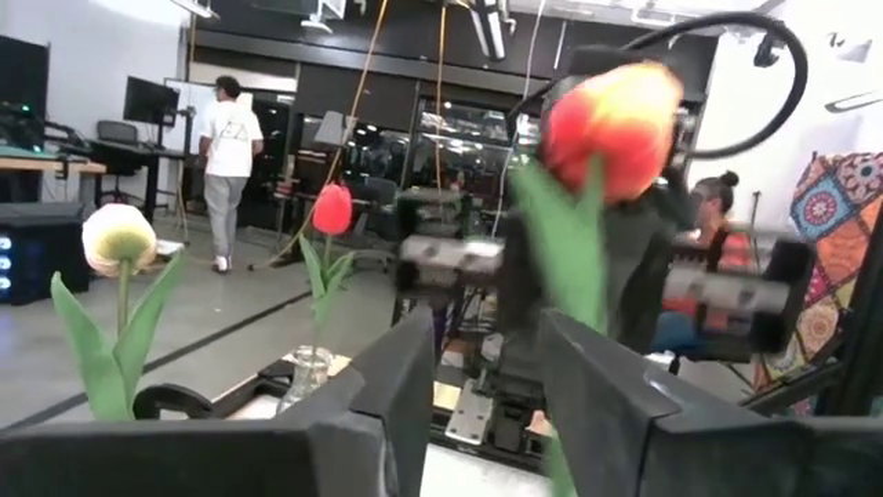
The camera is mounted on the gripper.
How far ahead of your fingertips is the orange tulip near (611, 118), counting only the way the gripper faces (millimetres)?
I'd say 40 millimetres.

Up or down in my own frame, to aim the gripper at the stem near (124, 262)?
Move the gripper down.

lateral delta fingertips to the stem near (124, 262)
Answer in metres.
For the stem near (124, 262): 0.190 metres left.

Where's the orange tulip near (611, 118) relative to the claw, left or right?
Right, that's it.

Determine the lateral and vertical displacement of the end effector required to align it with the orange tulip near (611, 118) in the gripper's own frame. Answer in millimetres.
Go 39 millimetres right and 48 millimetres up.

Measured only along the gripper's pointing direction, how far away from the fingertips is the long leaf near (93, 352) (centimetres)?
Roughly 10.2 centimetres ahead of the tips.

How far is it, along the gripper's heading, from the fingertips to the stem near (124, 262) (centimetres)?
That'd be 13.2 centimetres.

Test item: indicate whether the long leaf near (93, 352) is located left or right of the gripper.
Confirmed: left.

